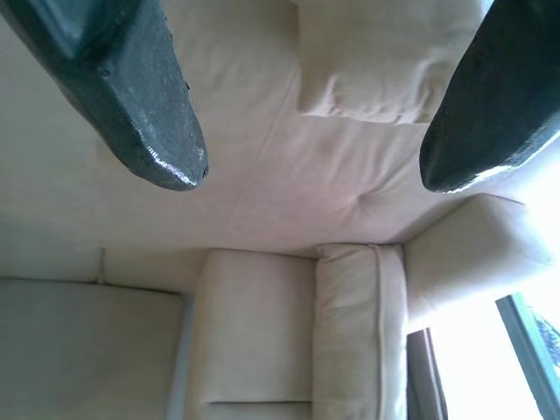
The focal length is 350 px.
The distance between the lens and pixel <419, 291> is 1010 mm.
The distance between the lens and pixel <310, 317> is 1008 mm.
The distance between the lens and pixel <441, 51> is 409 mm.
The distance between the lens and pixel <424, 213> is 913 mm.
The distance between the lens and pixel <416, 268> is 1008 mm.
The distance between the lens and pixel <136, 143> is 67 mm.
